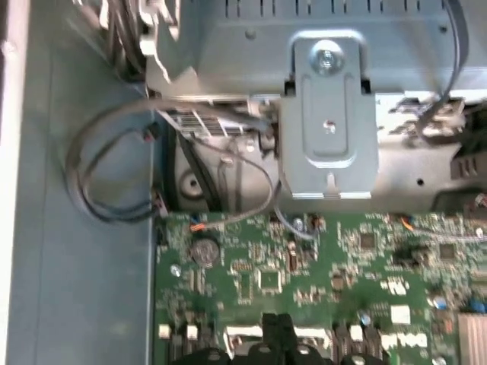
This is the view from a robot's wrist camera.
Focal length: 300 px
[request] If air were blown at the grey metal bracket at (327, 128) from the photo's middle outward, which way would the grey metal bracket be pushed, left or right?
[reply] right
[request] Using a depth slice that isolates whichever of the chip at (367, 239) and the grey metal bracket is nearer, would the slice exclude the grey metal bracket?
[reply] no
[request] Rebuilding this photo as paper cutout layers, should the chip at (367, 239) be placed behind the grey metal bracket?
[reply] yes
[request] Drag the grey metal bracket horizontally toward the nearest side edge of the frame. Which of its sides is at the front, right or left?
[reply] right
